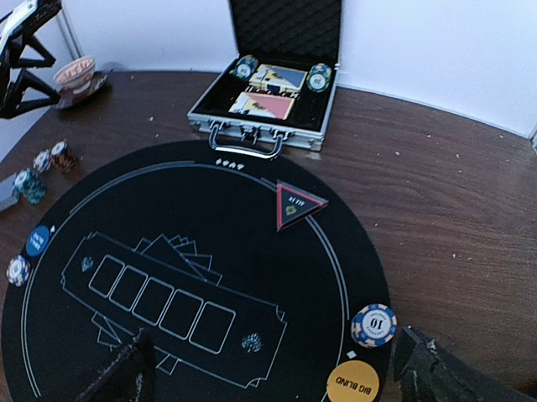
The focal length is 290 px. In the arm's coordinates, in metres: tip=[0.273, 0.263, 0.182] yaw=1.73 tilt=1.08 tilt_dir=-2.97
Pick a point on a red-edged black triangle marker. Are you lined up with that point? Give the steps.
Red-edged black triangle marker: at (295, 203)
Where the gripper would land, going straight down: (284, 374)
Offset right in the picture ≈ 0.018 m
Offset up in the picture ≈ 0.189 m
Picture right, in the arm's axes = (cos(yaw), sin(yaw)) = (cos(1.73), sin(1.73)) = (-0.159, 0.987)
Picture up, in the arm's axes = (-sin(yaw), cos(yaw)) = (-0.987, -0.159)
Move = offset right · picture right + offset up · picture up = 0.018 · (-0.159, 0.987) + 0.189 · (-0.987, -0.159) = (-0.189, -0.012) m
Goal = tip + move = (0.273, 0.263) + (-0.189, -0.012) = (0.084, 0.251) m
Distance to move = √((-0.189)² + (-0.012)²) = 0.189 m
Lined up (within 0.02 m)? 0.189 ≥ 0.02, so no
